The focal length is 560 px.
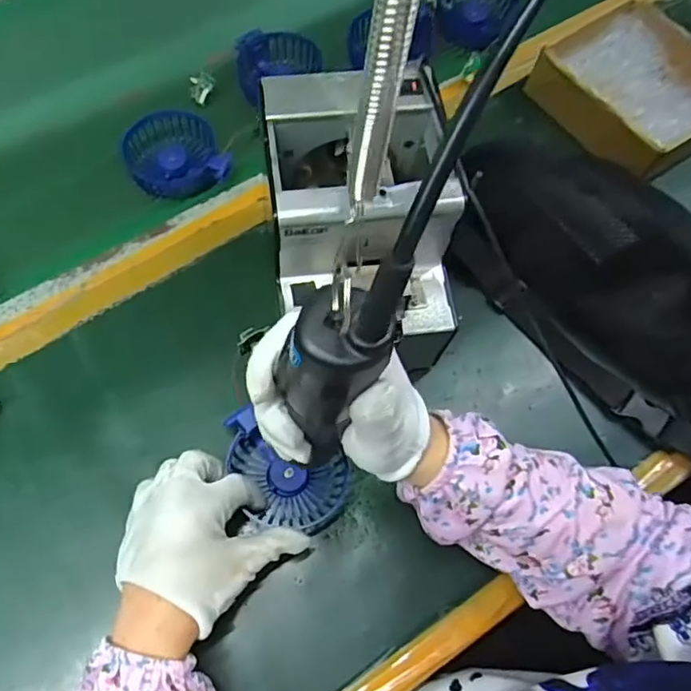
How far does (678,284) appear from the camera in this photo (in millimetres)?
455

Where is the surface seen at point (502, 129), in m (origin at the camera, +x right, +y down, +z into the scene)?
(0.149, -0.208, 0.577)

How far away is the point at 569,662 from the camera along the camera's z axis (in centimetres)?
43.0

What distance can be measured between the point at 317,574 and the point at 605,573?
19.2 centimetres

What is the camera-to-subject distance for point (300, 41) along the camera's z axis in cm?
58.7

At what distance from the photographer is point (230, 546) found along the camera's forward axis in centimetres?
35.2

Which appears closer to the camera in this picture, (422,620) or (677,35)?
(422,620)

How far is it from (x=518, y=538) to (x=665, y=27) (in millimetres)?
500

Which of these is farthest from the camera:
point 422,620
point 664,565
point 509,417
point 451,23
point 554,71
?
point 451,23

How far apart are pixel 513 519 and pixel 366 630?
145 millimetres

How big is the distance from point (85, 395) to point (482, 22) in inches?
21.19

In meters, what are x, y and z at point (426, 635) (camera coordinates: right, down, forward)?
(0.057, 0.206, 0.394)

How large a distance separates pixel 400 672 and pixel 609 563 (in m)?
0.160

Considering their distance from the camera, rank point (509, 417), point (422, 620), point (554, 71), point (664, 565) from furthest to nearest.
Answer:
point (554, 71) → point (509, 417) → point (422, 620) → point (664, 565)

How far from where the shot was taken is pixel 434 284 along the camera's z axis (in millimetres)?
418

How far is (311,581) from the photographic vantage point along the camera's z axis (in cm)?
41.0

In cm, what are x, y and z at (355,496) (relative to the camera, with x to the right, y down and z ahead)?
(0.6, 11.7, 43.0)

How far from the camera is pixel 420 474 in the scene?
0.323 meters

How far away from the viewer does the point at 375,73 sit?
133mm

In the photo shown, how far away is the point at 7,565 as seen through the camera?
0.386m

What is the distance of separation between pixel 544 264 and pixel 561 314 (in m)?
0.045

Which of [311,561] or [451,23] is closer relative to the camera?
[311,561]
